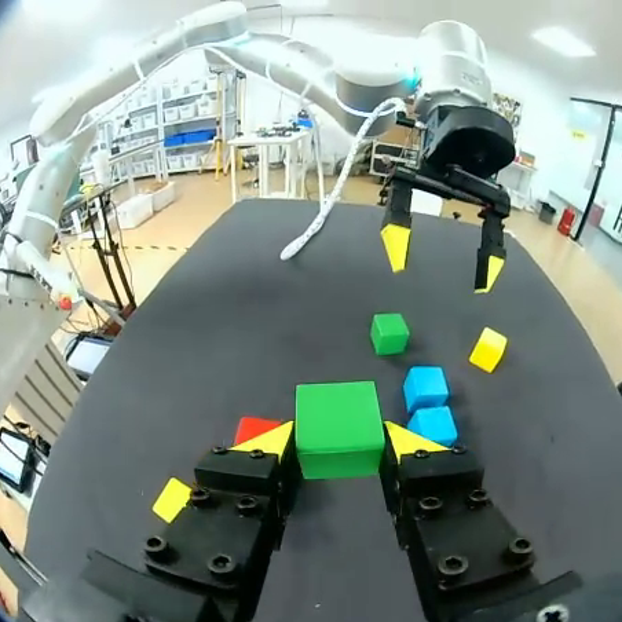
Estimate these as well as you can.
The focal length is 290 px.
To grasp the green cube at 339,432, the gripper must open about 30mm.
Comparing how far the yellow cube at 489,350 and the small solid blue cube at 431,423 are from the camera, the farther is the yellow cube.
